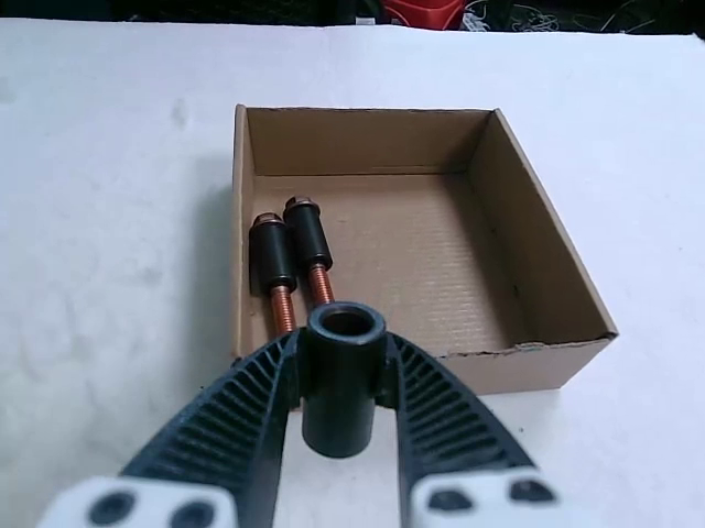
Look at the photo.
**Question:** So which is further, the black sleeve seen at (x=344, y=410) or the spot at pixel (x=362, y=102)?
**Answer:** I think the spot at pixel (x=362, y=102).

**Question:** is the spot at pixel (x=381, y=424) more distant from the lens than the spot at pixel (x=263, y=196)
Write 1 for yes and 0 for no.
**Answer:** 0

**Question:** How far off is the spot at pixel (x=392, y=124) from the black sleeve seen at (x=344, y=410)?
**Answer:** About 19.5cm, straight-line.

**Question:** Tell me how far into the scene the spot at pixel (x=392, y=124) sits, measured from the camera.
**Answer:** I'd say 28.3cm.

**Question:** Relative to the camera, is the spot at pixel (x=602, y=494) nearer than the spot at pixel (x=506, y=80)? Write 1 for yes and 0 for no.
**Answer:** 1

**Question:** Depth of the spot at pixel (x=563, y=293) from the viewer?
**Answer:** Roughly 23.0cm from the viewpoint.

**Question:** I need the actual distance from the spot at pixel (x=506, y=80) to the spot at pixel (x=263, y=196), not the on-screen one.
**Answer:** It's about 23.0cm.

